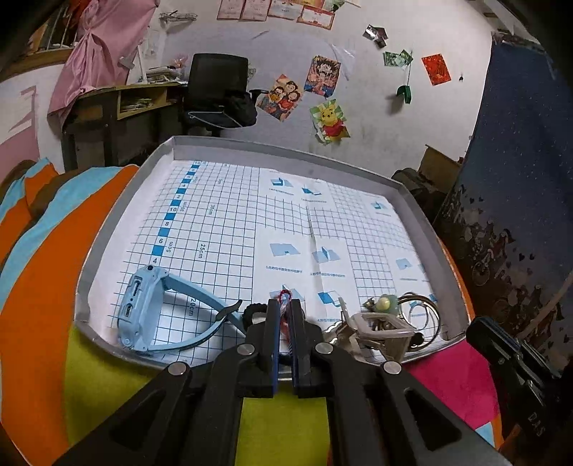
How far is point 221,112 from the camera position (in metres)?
1.18

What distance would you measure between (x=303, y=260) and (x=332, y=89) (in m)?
1.94

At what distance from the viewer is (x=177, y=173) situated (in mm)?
233

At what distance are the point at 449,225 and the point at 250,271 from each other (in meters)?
1.11

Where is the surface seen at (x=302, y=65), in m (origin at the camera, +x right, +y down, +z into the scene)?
(0.156, -1.530, 1.356)

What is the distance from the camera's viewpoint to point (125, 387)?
0.334 feet

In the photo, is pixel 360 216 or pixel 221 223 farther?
pixel 360 216

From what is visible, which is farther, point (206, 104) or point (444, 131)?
point (444, 131)

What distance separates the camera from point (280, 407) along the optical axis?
132 mm

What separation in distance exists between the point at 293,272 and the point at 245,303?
0.168 ft

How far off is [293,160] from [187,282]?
0.720 ft

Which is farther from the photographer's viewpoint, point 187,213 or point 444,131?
point 444,131

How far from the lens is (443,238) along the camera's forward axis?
0.91m

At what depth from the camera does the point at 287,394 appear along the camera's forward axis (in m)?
0.14

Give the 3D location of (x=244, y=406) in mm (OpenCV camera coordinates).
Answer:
(-27, 110, 125)

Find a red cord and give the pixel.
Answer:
(285, 296)

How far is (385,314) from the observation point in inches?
5.84

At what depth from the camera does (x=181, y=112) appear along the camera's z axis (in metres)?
1.21
